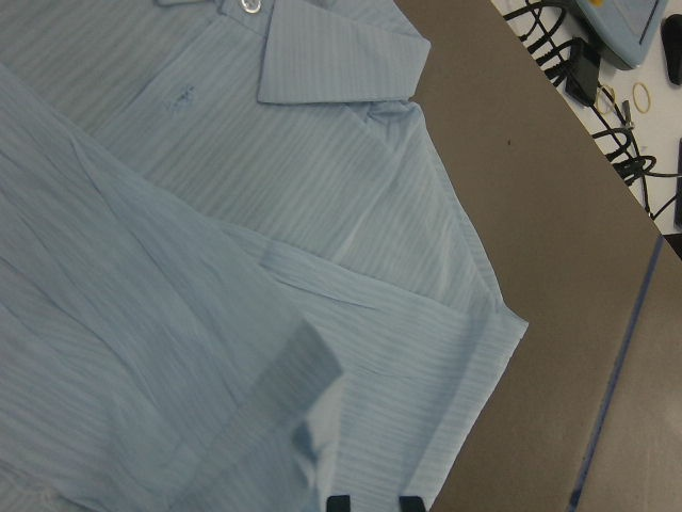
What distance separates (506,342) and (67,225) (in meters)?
0.262

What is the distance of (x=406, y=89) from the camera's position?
11.95 inches

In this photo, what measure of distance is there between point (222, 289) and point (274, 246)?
0.036 meters

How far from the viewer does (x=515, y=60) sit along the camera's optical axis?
1.255ft

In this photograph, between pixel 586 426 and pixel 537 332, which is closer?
pixel 537 332

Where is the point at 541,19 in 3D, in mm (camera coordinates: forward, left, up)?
(568, -230, 275)

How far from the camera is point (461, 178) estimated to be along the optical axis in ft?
1.126

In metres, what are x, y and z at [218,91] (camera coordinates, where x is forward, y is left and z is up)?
(0.251, 0.062, 0.085)

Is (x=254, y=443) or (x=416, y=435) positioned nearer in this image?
(x=254, y=443)

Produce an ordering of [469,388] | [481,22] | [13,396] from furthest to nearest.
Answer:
1. [481,22]
2. [469,388]
3. [13,396]

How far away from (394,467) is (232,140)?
20.4cm

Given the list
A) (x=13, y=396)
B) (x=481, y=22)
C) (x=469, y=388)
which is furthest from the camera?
(x=481, y=22)

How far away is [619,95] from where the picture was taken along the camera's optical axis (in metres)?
0.656

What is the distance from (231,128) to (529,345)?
26.3 cm

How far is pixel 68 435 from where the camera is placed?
204 mm

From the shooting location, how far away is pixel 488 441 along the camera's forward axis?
1.113ft

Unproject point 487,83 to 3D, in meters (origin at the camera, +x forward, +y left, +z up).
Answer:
(0.364, -0.107, 0.129)

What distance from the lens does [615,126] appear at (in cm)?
64.4

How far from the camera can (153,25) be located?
23.7cm

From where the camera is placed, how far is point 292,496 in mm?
233

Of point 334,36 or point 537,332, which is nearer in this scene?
point 334,36

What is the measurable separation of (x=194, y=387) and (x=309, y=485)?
72 millimetres

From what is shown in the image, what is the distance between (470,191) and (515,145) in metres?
0.064
